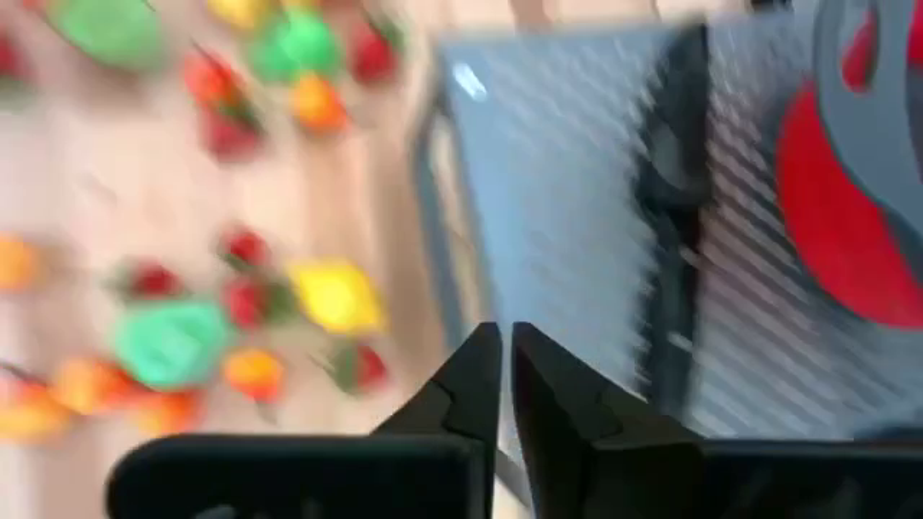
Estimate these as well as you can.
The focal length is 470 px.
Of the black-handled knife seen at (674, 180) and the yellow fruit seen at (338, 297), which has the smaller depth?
the black-handled knife

